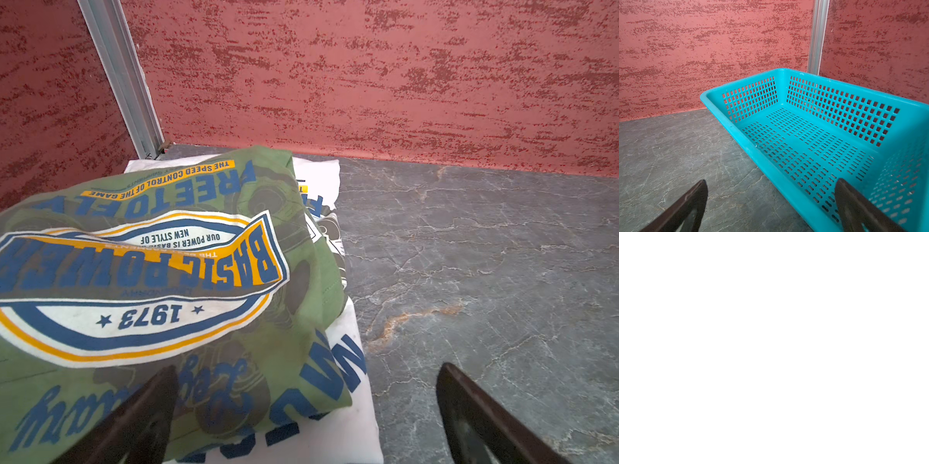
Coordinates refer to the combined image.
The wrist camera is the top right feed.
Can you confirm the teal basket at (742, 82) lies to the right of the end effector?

Nope

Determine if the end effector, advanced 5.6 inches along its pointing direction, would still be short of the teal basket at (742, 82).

Yep

